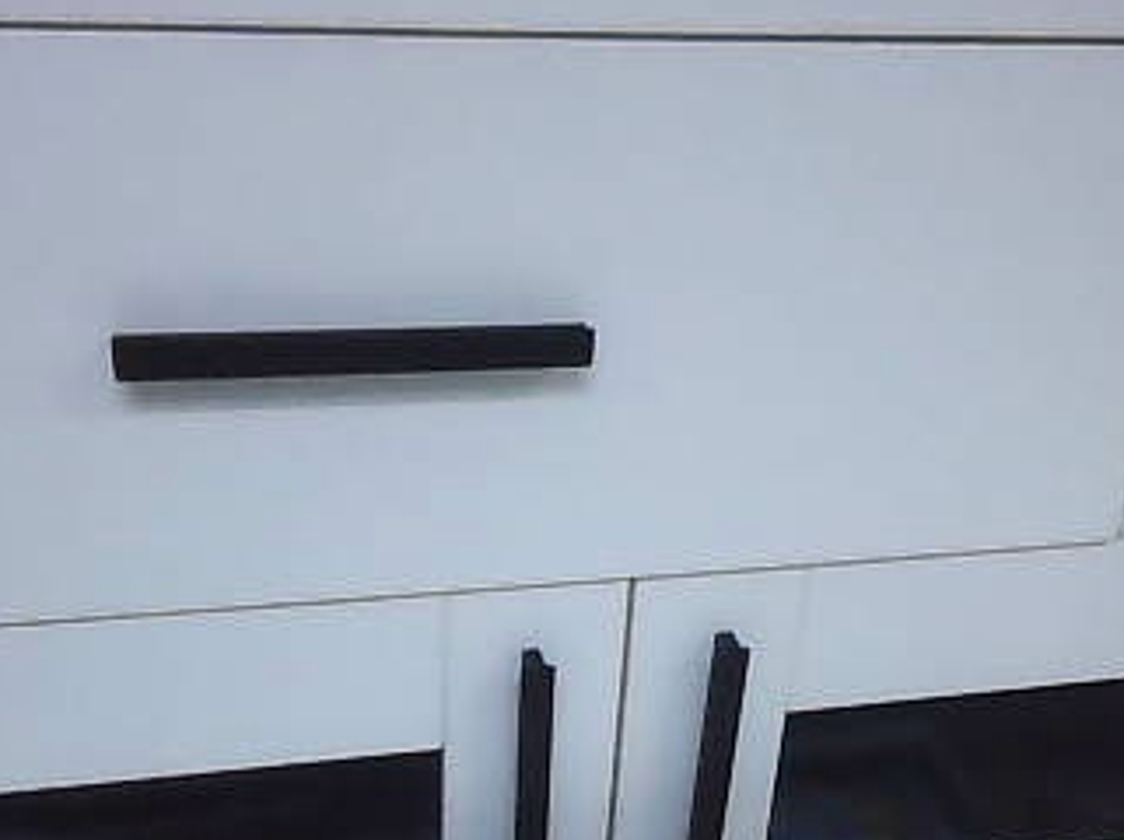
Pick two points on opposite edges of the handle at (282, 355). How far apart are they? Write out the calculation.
Actual span ≈ 14.8 cm
Opposite edges: (113, 359), (593, 348)
Span in the image = √((593 - 113)² + (359 - 348)²) = 480 px
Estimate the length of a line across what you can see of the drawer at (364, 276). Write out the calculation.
Actual span ≈ 18.5 cm
Opposite edges: (364, 40), (364, 593)
Span in the image = 593 - 40 = 553 px
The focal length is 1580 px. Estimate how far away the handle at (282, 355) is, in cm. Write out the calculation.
Depth = focal length × actual span / span in the image = 1580 × 14.8 / 480 = 48.7 cm
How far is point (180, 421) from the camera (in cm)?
50.9
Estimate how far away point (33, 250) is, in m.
0.467
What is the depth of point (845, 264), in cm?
53.9
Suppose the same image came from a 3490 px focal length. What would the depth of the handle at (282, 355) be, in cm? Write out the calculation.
Depth = focal length × actual span / span in the image = 3490 × 14.8 / 480 = 107.6 cm
